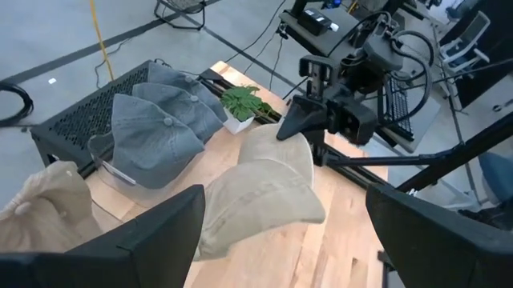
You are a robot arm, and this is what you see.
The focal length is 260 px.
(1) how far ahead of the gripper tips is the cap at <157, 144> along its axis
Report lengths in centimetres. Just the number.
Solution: 37.0
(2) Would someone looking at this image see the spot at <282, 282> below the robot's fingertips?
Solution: yes
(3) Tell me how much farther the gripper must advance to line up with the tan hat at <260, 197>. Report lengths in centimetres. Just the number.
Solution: 13.7
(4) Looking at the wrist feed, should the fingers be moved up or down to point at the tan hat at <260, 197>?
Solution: down
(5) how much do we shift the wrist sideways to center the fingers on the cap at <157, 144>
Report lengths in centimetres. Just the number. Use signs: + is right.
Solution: -20.5
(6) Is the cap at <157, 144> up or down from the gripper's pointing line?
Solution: down
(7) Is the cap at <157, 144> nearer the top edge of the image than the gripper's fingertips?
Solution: yes
